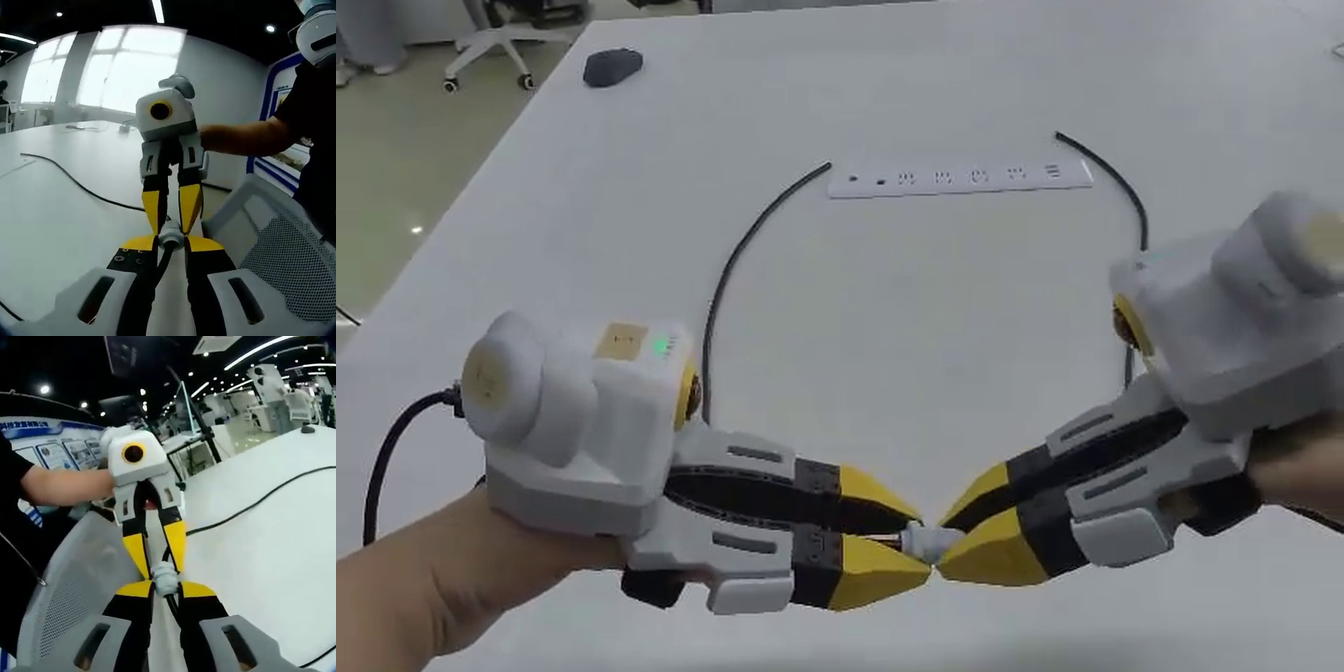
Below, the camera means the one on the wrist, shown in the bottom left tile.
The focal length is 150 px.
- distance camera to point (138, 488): 0.181 m
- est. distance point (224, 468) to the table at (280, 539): 0.393 m
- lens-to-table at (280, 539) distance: 0.196 m
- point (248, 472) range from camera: 0.425 m
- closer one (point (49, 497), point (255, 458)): Point (49, 497)
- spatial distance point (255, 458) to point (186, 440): 0.289 m
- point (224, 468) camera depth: 0.535 m
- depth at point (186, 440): 0.568 m
